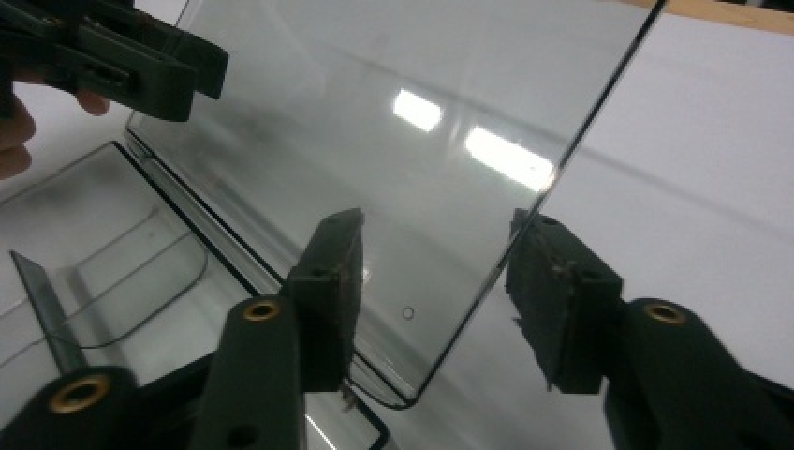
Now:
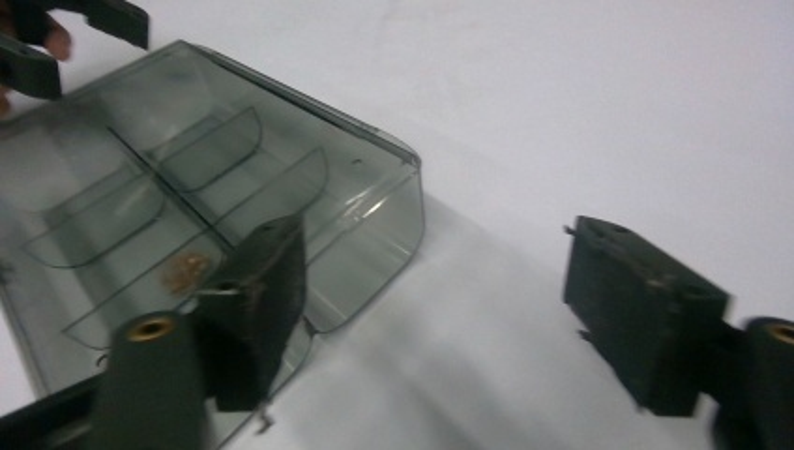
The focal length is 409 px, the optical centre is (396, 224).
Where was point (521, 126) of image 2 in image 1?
hidden
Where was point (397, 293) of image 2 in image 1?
out of view
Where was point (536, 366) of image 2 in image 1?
out of view
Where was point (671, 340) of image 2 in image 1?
on the gripper
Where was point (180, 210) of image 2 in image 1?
hidden
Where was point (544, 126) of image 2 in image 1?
hidden
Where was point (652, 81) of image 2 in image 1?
[706, 182]
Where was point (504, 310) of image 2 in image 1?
out of view
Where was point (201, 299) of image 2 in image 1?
on the gripper
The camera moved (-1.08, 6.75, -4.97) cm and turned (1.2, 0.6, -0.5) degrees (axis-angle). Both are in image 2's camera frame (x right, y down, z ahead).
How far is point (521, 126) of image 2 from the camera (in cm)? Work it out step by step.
Match in image 1: hidden, so can't triangulate
Depth ≈ 21.8 cm
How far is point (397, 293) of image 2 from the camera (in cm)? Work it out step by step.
Match in image 1: out of view, so can't triangulate
Depth ≈ 16.1 cm
